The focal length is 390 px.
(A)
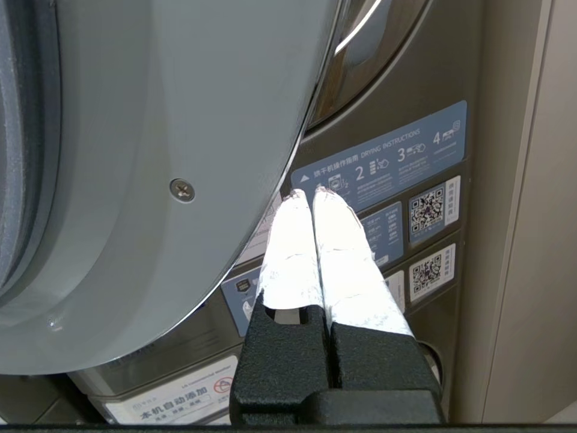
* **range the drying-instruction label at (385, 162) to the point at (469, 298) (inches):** 19.6
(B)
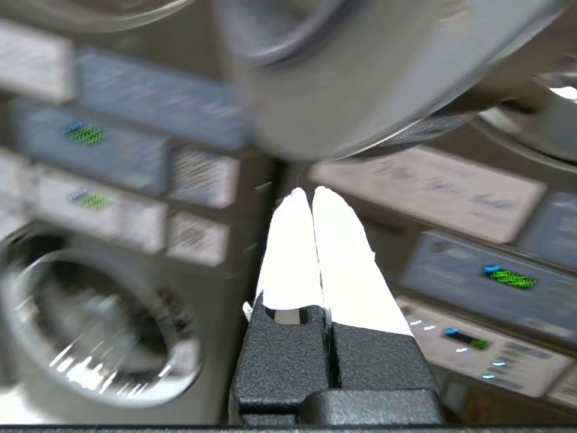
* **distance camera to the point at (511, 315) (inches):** 23.1
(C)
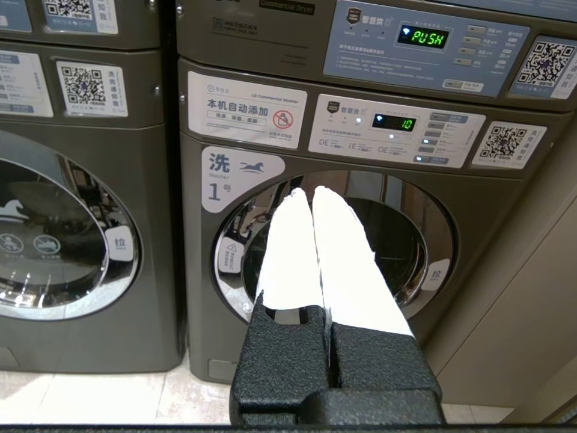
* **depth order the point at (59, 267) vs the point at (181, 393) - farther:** point at (181, 393)
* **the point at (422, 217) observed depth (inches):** 31.4
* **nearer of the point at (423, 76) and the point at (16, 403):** point at (423, 76)
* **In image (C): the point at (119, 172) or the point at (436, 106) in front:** point at (436, 106)
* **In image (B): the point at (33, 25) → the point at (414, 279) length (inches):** 27.6
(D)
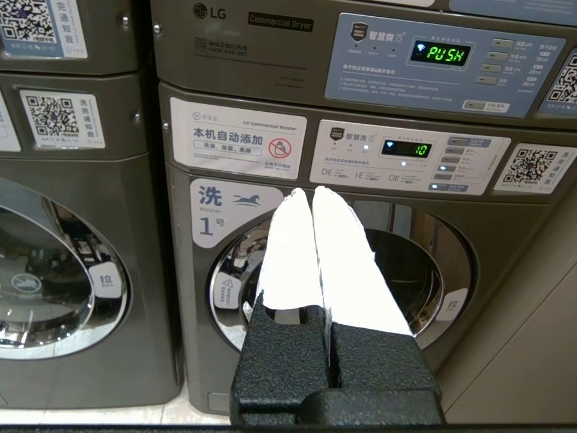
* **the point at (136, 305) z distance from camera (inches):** 32.9
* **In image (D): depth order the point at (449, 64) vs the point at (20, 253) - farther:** point at (20, 253)
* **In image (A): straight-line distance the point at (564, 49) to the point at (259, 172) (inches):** 24.9
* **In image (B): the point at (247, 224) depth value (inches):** 27.7
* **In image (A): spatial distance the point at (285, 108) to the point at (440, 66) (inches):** 18.9
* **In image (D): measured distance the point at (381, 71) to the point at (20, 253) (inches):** 27.8
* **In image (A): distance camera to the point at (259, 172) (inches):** 4.4
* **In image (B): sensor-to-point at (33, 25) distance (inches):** 23.0
